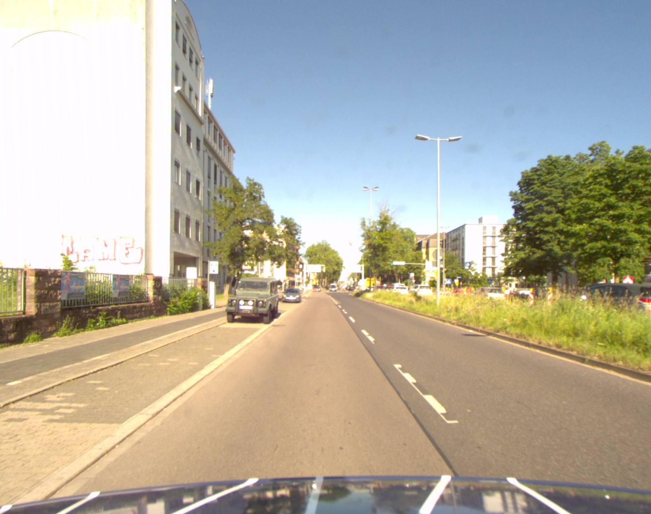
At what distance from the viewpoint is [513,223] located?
46.6 metres

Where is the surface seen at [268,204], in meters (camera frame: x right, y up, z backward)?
(-4.86, 4.35, -32.11)

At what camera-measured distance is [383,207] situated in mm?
43894

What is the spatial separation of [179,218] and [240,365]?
884 inches

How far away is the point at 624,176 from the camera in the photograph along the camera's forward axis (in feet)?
97.0

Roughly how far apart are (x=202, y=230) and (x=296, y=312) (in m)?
14.5

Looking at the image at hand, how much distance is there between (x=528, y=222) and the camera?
43784 mm

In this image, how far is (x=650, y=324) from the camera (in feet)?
26.0

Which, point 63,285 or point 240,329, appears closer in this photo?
point 63,285

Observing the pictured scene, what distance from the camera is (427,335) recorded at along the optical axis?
39.6 feet

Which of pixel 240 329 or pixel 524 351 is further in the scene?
pixel 240 329

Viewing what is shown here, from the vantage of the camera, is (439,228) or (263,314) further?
(439,228)

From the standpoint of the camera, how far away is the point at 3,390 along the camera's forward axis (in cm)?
544

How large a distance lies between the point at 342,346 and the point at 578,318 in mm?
6297

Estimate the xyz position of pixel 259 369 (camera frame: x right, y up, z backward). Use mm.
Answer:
(-1364, -2332, -7515)

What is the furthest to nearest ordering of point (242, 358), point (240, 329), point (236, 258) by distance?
point (236, 258)
point (240, 329)
point (242, 358)

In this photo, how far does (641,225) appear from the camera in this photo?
29086mm

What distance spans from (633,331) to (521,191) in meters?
44.0

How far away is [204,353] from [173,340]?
6.96 ft

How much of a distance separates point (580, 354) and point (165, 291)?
16.6m

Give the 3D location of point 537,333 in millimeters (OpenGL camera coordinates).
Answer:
(5273, -1936, -9251)

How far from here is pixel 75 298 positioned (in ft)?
36.4

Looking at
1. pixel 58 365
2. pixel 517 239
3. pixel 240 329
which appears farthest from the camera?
pixel 517 239
